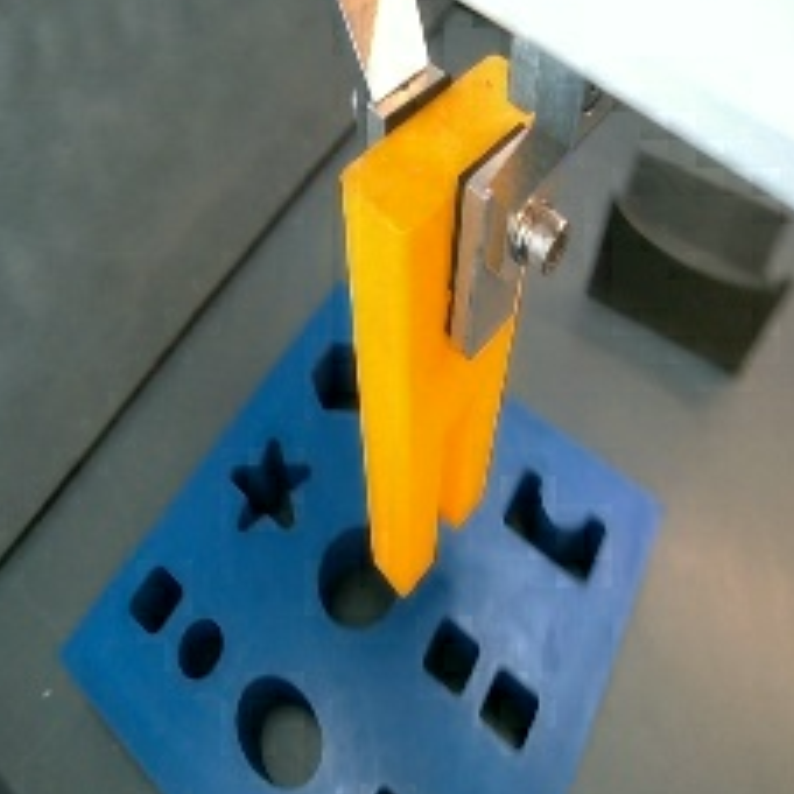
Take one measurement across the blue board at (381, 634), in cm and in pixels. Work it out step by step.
True span ≈ 22.7 cm
Edge pixels: (181, 497), (576, 768)
Span in pixels = √((576 - 181)² + (768 - 497)²) = 479 px
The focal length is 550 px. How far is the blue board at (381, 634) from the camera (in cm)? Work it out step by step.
Distance = focal length × true span / span in pixels = 550 × 22.7 / 479 = 26.1 cm
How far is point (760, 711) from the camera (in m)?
0.298
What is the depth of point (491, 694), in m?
0.299
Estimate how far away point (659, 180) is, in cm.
44.1
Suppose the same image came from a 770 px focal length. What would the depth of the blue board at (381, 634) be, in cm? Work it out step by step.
Distance = focal length × true span / span in pixels = 770 × 22.7 / 479 = 36.5 cm
